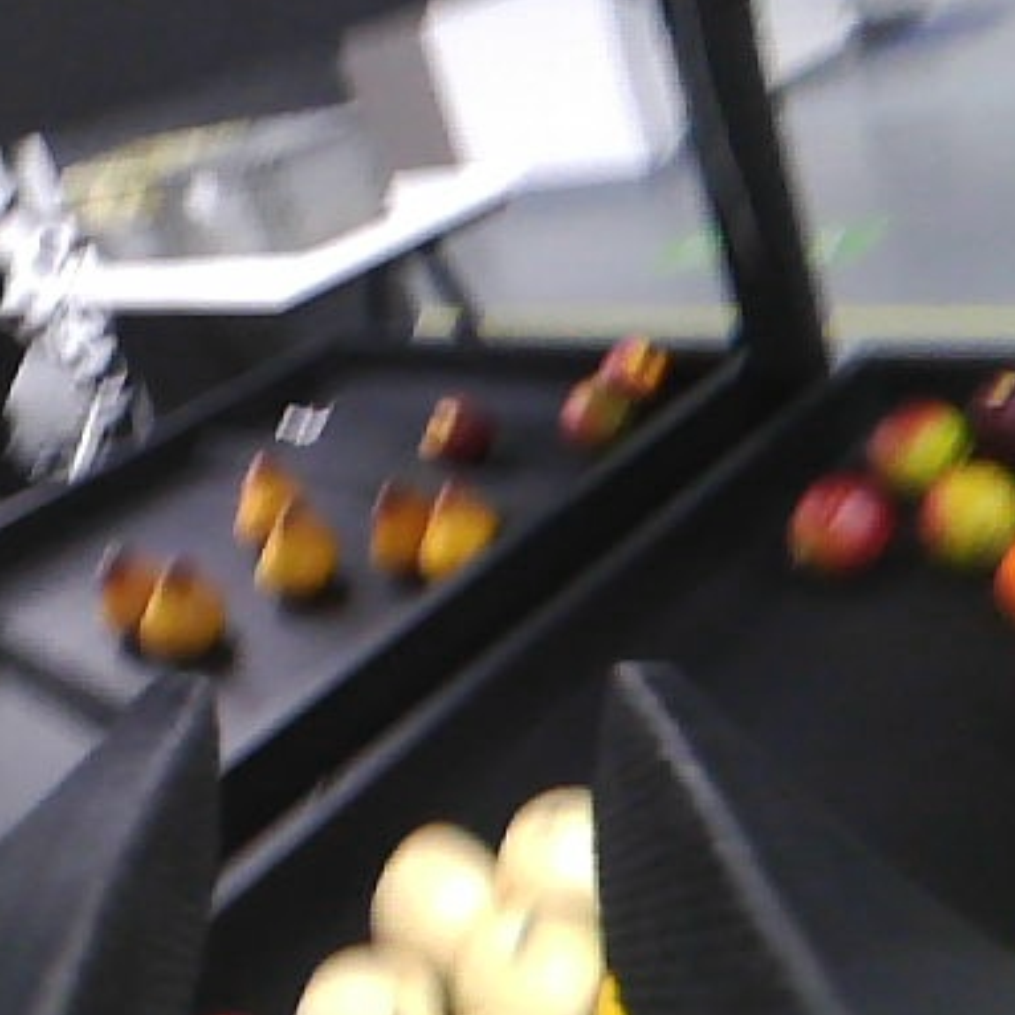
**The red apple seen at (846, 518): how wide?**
0.077 meters

